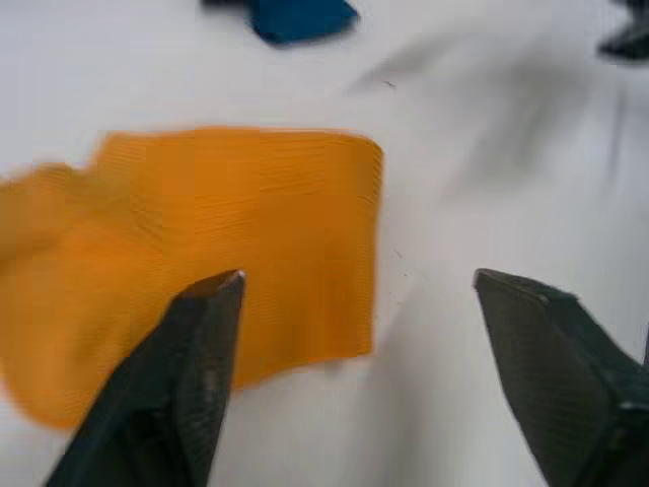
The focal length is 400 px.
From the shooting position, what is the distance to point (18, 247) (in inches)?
4.19

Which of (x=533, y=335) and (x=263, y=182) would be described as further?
(x=263, y=182)

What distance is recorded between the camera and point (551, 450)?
6.8 cm

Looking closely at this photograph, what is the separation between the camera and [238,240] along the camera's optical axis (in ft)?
0.407

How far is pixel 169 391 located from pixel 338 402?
0.218ft

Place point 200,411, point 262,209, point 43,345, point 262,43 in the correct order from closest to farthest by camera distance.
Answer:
point 200,411 < point 43,345 < point 262,209 < point 262,43

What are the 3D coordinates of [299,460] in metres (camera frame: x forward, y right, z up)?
(0.102, -0.006, -0.056)

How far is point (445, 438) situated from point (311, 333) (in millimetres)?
49

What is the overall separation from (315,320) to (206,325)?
0.055 meters

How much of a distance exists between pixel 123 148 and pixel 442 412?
13.2 cm

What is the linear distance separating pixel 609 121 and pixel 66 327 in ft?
1.089

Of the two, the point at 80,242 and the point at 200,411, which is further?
the point at 80,242

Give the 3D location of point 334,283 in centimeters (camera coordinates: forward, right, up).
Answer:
(12.7, 0.3, -1.3)

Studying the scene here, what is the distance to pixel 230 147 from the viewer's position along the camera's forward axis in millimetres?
135

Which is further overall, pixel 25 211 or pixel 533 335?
pixel 25 211

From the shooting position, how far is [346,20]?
23.7cm

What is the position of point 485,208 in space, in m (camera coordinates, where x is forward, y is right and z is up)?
(0.179, 0.072, 0.015)

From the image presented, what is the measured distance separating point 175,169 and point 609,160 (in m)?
0.248

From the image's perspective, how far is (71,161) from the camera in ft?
0.443

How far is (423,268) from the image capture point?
0.148 m

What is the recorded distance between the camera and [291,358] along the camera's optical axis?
116mm

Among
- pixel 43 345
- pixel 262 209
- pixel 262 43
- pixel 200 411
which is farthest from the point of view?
pixel 262 43

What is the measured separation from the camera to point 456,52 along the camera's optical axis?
10.68 inches
